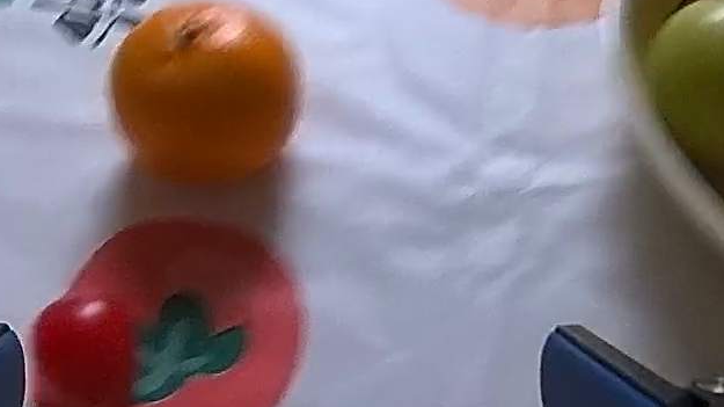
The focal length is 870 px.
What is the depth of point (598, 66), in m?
0.298
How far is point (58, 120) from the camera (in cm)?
30.7
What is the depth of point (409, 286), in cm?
25.1
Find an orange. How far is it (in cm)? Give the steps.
Position in the image: (203, 79)
Edges: (110, 91), (299, 91)
Size in pixels = 299 − 110 = 189 px
Actual size ≈ 5.8 cm
Distance = focal length × actual size / size in pixels = 870 × 5.8 / 189 = 26.7 cm
